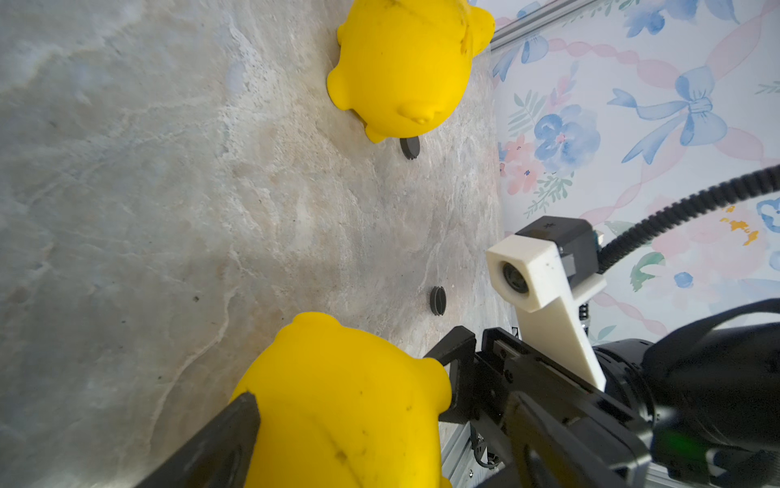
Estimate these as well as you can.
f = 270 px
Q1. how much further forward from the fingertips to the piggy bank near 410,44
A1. Still 0.148 m.

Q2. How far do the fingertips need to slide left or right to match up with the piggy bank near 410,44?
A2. Something like 0.017 m to the right.

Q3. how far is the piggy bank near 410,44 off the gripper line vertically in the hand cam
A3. A correction of 0.118 m up.

